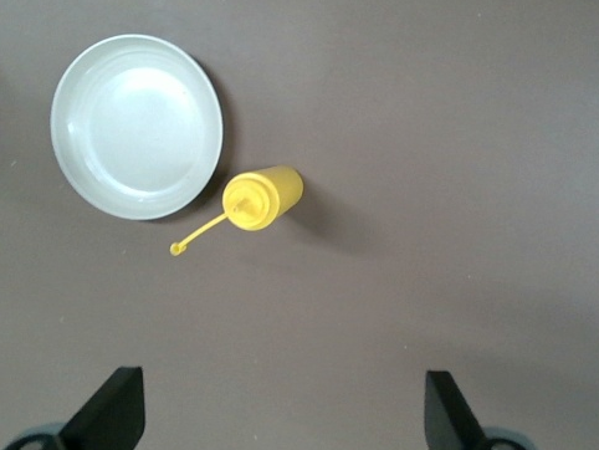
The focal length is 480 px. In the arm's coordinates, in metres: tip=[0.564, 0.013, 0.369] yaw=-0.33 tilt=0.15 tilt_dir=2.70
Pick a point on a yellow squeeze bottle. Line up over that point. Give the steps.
Yellow squeeze bottle: at (257, 197)
Spot straight below the gripper: (356, 227)
Gap right in the image ≈ -0.067 m
Gap up in the image ≈ 0.046 m
Image right, in the arm's axes = (cos(yaw), sin(yaw)) = (cos(-0.33), sin(-0.33)) = (0.946, -0.324)
Image up, in the arm's axes = (-sin(yaw), cos(yaw)) = (0.324, 0.946)
Move = gap right × image right + gap up × image up = -0.067 × (0.946, -0.324) + 0.046 × (0.324, 0.946) = (-0.048, 0.065) m
Goal = tip + move = (0.564, 0.013) + (-0.048, 0.065) = (0.516, 0.078) m
Length of the move = √((-0.048)² + 0.065²) = 0.081 m
Lined up already (within 0.02 m)? 0.081 ≥ 0.02, so no
